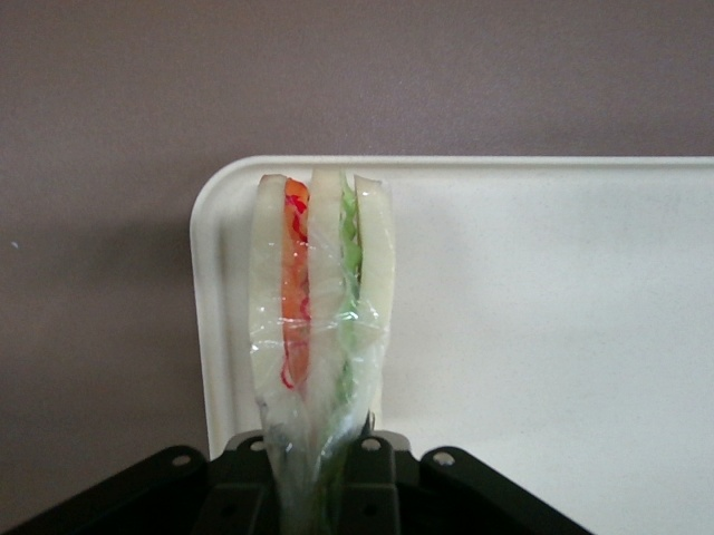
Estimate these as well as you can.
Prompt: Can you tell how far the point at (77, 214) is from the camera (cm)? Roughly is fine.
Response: 20

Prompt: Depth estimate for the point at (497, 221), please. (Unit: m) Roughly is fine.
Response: 0.21

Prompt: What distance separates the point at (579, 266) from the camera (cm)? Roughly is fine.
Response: 22

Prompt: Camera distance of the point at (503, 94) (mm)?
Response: 198

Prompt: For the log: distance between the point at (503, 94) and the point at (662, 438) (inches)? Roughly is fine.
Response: 8

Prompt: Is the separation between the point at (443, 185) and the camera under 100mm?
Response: No

